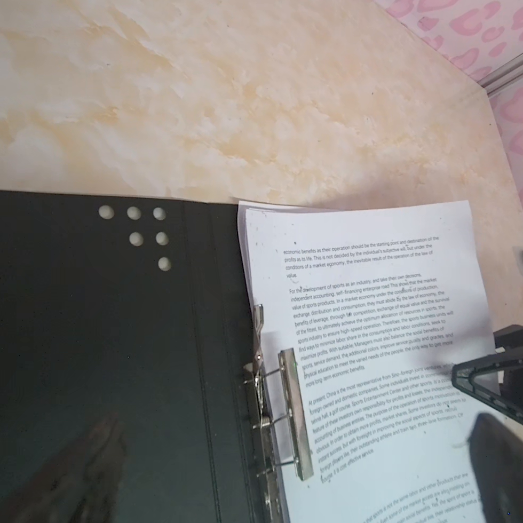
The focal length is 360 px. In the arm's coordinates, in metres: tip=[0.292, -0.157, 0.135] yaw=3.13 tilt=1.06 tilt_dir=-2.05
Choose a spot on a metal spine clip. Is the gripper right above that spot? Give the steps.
Metal spine clip: at (291, 408)
Going straight down, the gripper lands at: (137, 422)
Offset right in the picture: about 0.090 m
Offset up in the picture: about 0.005 m
Picture right, in the arm's axes = (cos(yaw), sin(yaw)) = (cos(3.13), sin(3.13)) = (-1.000, 0.012)
Picture up, in the arm's axes = (-sin(yaw), cos(yaw)) = (-0.012, -1.000)
Move = offset right * picture right + offset up * picture up = 0.090 * (-1.000, 0.012) + 0.005 * (-0.012, -1.000) = (-0.090, -0.004) m
Goal = tip + move = (0.292, -0.157) + (-0.090, -0.004) = (0.202, -0.161) m
Distance to move = sqrt((-0.090)^2 + (-0.004)^2) = 0.090 m
Lined up (within 0.02 m)? 0.090 >= 0.02, so no
